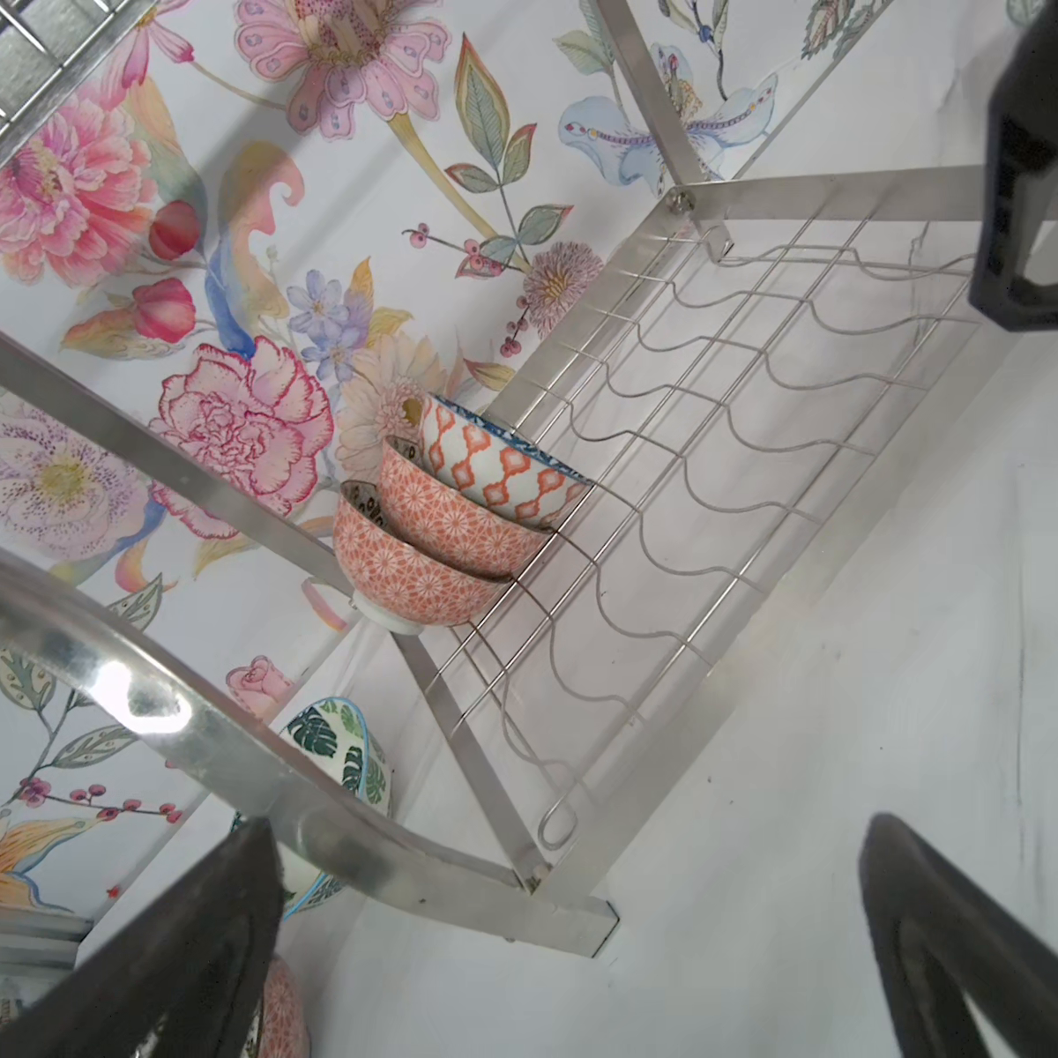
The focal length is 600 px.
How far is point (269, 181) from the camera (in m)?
0.43
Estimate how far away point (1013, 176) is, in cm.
10.3
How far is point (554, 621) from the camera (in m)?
0.38
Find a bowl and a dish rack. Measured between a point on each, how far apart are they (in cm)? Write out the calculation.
Bowl: pixel (477, 457), depth: about 32.0 cm
Dish rack: pixel (771, 354), depth: about 39.2 cm
Difference in the image plane: about 19.5 cm
Depth difference = 39.2 - 32.0 = 7.2 cm
Total distance = sqrt(difference in the image plane^2 + depth difference^2) = sqrt(19.5^2 + 7.2^2) = 20.8 cm
